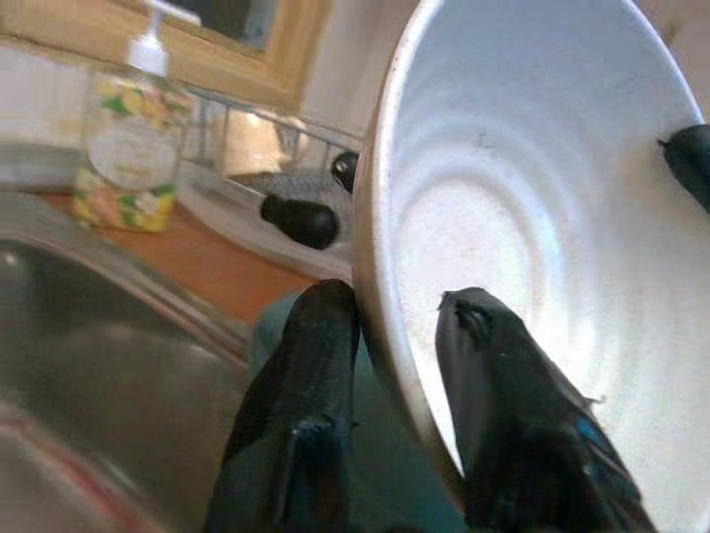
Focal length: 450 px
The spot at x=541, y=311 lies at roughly 17.0 cm from the camera.
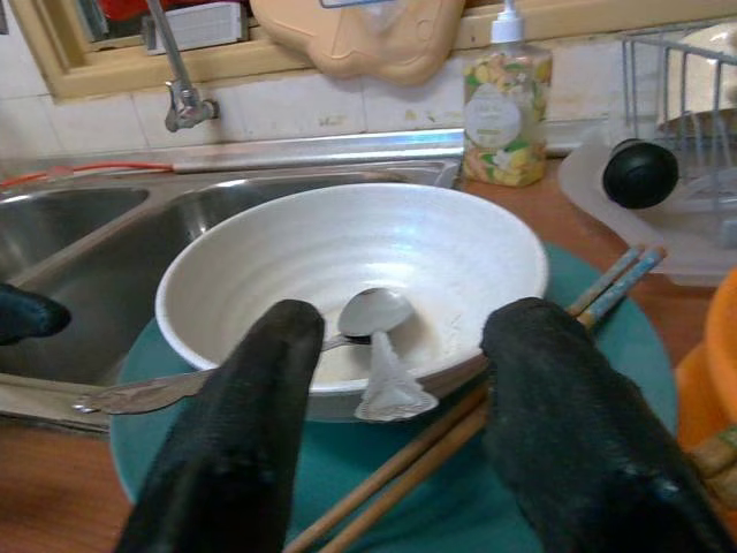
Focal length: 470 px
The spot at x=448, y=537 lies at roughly 13.6 cm from the camera.
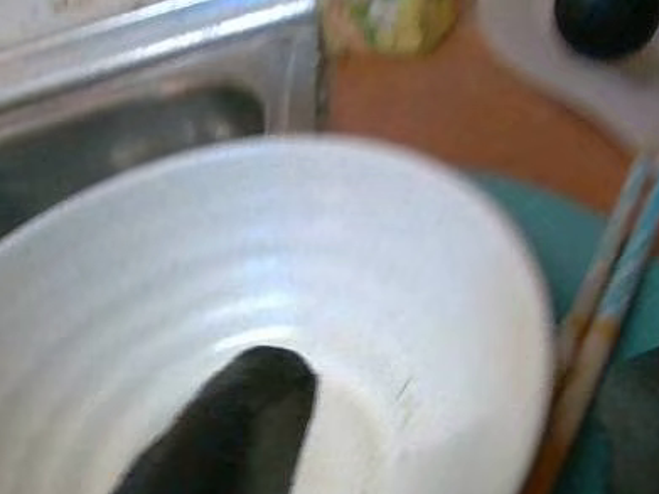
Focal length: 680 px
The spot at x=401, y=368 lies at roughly 17.8 cm from the camera.
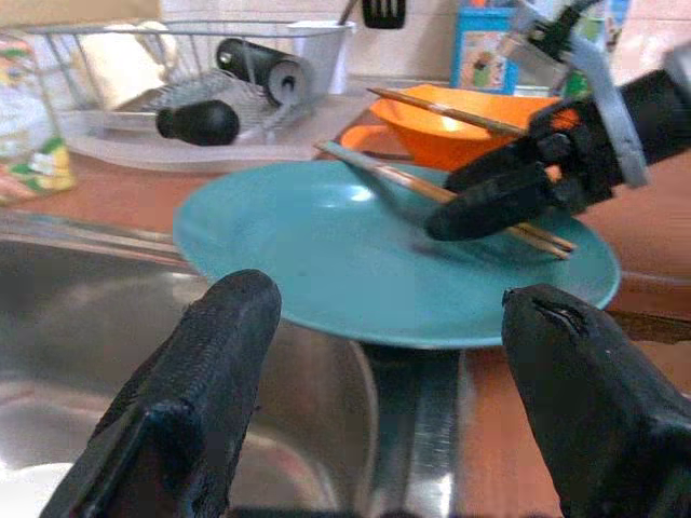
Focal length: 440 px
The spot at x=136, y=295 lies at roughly 30.2 cm from the camera.
